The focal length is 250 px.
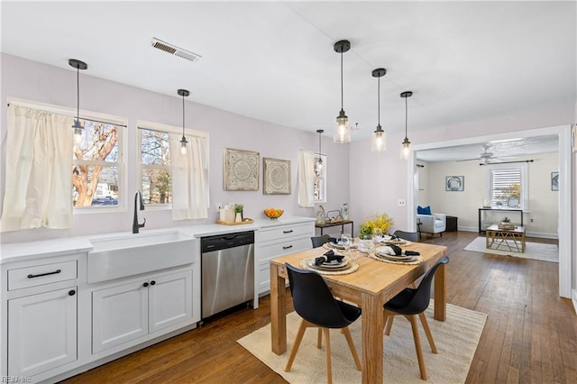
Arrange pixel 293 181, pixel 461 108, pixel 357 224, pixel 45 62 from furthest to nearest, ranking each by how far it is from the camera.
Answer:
pixel 357 224 > pixel 293 181 > pixel 461 108 > pixel 45 62

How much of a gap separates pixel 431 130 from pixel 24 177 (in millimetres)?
5238

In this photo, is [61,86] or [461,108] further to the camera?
[461,108]

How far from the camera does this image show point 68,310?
185 cm

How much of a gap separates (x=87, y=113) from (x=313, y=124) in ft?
9.66

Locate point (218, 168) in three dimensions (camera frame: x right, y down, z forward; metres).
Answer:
(-0.93, -0.32, 3.39)

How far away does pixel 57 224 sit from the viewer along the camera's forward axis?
88.0 inches

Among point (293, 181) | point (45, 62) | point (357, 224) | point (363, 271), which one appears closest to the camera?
point (363, 271)

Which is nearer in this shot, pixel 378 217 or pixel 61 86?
pixel 61 86

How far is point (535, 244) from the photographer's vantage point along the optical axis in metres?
6.18

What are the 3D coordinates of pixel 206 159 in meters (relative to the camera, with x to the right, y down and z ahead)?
(-1.07, -0.43, 3.28)

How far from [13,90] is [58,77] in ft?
1.11

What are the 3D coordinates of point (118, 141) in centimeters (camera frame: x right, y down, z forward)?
(-180, -54, 268)

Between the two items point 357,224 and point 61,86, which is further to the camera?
point 357,224

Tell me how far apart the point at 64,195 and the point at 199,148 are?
54.5 inches

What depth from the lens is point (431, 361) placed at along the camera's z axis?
2027 mm

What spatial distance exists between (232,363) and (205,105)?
284 cm

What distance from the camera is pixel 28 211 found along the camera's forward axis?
6.95ft

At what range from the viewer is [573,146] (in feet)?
10.1

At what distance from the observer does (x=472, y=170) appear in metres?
8.23

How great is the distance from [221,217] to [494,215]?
8.57 metres

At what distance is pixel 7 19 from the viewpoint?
1.64 m

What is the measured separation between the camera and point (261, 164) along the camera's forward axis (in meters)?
3.90
